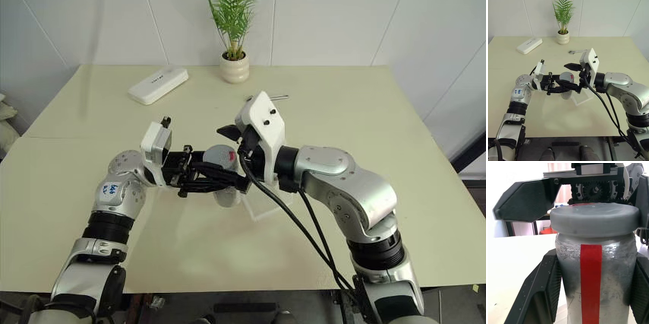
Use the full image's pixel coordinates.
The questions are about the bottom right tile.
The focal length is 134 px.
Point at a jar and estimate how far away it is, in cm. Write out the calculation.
Location: (595, 283)
Opposite edges: (559, 263), (634, 263)
Apparent size = 634 - 559 = 75 px
Physical size ~ 4.0 cm
Distance from the camera = focal length * physical size / apparent size = 134 * 4.0 / 75 = 7.1 cm
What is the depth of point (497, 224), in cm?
118.9
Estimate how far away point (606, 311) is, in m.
0.073
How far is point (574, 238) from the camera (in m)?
0.064
